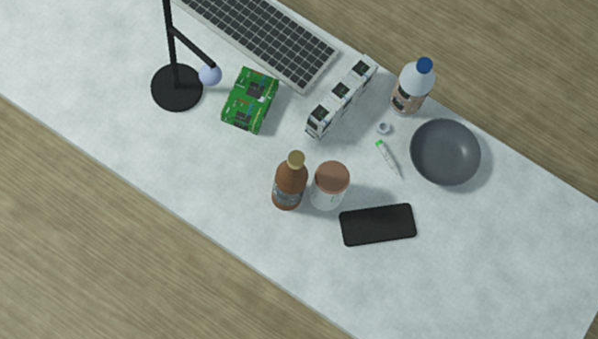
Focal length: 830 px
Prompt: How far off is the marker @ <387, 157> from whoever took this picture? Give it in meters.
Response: Approximately 1.66 m.

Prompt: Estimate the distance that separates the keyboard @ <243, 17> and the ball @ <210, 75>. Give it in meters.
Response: Approximately 0.38 m.

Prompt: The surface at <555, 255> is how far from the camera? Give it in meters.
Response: Approximately 1.64 m.

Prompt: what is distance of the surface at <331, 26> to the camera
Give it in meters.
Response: Approximately 2.78 m.

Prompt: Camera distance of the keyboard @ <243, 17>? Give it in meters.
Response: Approximately 1.73 m.

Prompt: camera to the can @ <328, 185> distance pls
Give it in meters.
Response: Approximately 1.52 m.

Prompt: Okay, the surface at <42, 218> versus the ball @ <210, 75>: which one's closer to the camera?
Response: The ball @ <210, 75>.

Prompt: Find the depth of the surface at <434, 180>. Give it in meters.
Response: Approximately 1.65 m.

